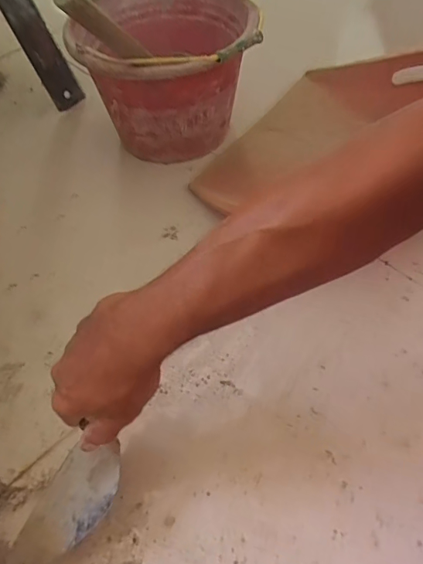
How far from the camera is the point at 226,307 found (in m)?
0.308

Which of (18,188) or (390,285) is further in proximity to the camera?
(18,188)

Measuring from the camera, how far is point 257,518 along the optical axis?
17.69 inches

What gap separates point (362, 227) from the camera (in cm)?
29.6

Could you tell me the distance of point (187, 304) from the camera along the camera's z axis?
0.306 metres

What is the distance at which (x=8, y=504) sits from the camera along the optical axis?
0.461 m

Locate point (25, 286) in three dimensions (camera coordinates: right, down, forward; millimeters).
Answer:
(-257, 6, 613)

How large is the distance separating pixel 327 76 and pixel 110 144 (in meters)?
0.402

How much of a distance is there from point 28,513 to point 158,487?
0.132 metres

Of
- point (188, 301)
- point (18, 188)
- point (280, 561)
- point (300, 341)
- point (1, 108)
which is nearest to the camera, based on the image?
point (188, 301)

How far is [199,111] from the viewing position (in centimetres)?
64.7

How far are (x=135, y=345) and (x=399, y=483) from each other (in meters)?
0.327

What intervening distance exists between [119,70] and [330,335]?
0.427 m

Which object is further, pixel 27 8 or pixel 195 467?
pixel 27 8

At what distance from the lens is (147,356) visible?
31.9 cm

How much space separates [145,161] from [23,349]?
359 mm

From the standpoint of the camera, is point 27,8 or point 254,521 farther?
point 27,8

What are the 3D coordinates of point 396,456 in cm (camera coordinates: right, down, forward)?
(19.4, 18.4, 47.5)

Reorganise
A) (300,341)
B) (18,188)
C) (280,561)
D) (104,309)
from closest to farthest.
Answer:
(104,309) < (280,561) < (300,341) < (18,188)

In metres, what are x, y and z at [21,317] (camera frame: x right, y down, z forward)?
(-0.249, 0.046, 0.581)

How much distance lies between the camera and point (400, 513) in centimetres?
44.7

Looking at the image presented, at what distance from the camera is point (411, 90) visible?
2.475 feet

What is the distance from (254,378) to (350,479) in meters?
0.145
